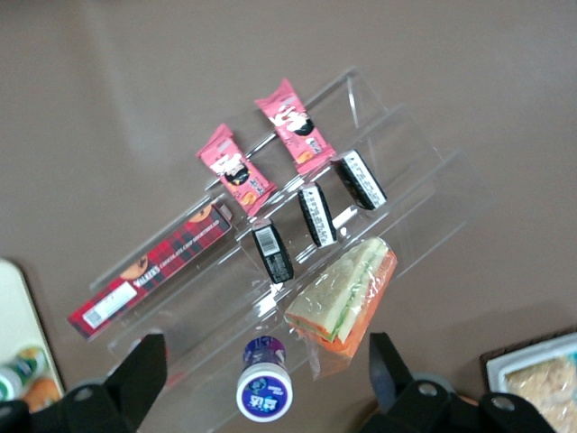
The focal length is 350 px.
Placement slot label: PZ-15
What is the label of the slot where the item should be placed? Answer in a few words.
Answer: PZ-15
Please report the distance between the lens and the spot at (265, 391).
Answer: ~33.7 centimetres
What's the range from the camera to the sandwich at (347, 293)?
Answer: ~34.0 centimetres
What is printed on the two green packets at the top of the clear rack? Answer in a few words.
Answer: The packets are pink, with a cartoon character.
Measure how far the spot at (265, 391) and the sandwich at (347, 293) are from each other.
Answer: ~12.4 centimetres
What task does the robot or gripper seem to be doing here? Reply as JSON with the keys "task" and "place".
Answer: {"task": "picking or arranging food items", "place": "clear tiered rack"}
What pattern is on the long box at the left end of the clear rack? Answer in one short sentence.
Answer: It has a red and dark plaid pattern.
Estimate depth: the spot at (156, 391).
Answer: ~13.0 centimetres
